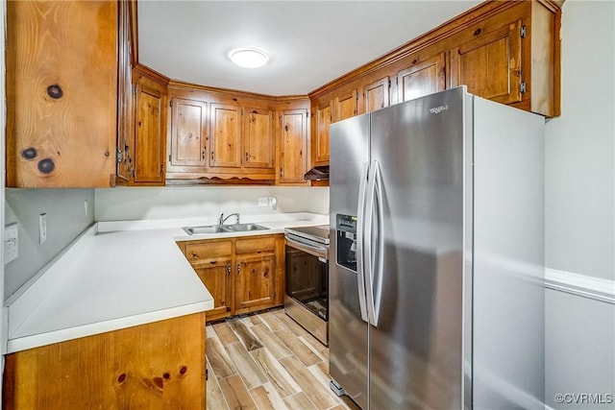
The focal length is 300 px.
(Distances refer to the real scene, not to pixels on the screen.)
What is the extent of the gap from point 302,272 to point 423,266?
1.64m

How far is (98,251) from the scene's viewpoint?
200 centimetres

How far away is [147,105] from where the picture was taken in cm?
263

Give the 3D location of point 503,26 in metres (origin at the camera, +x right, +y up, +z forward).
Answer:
(1.04, 0.95, 1.61)

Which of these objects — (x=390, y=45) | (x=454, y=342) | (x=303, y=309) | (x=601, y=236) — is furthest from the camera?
(x=303, y=309)

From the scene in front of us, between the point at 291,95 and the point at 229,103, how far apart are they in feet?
2.18

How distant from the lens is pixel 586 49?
5.09 ft

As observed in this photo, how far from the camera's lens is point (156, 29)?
1.91m

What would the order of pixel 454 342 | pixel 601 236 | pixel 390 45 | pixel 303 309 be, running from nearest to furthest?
pixel 454 342
pixel 601 236
pixel 390 45
pixel 303 309

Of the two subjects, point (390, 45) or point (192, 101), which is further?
point (192, 101)

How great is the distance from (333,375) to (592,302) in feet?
4.85

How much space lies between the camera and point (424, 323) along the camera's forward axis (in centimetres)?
136

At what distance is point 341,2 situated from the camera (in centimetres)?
163

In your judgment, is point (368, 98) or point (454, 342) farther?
point (368, 98)

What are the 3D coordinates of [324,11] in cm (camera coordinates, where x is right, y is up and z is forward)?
(9, 109, 171)

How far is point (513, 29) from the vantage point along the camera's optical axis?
61.8 inches

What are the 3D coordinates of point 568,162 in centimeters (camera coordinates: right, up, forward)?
(139, 23, 162)

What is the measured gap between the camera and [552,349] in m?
1.69

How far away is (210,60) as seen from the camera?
236cm

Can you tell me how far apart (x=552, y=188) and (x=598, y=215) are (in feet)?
0.78

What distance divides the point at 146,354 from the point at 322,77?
2.47 meters

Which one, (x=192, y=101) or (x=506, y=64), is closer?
(x=506, y=64)

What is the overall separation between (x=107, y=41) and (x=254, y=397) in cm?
199
